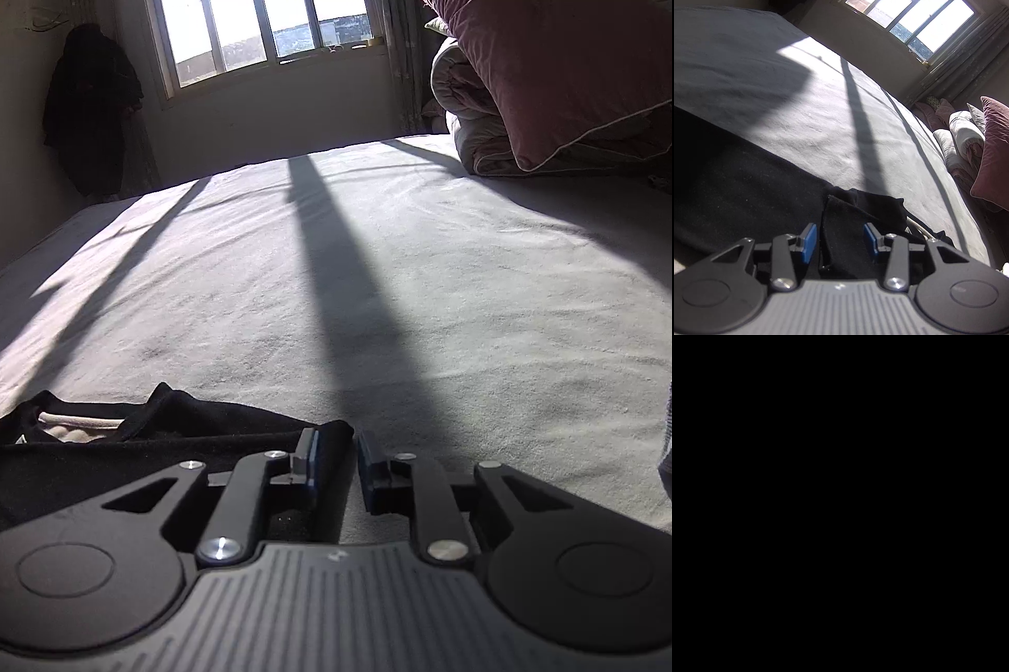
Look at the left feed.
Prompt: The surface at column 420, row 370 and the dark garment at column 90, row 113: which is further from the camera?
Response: The dark garment at column 90, row 113 is farther.

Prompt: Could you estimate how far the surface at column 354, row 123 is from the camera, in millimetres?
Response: It's 2020 mm away.

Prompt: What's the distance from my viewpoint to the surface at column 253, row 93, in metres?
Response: Roughly 1.969 m from the viewpoint.

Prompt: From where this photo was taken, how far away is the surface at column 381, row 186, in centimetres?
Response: 63.2 cm.

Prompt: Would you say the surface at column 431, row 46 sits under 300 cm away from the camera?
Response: Yes.

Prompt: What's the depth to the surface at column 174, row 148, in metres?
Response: 2.152 m or so.

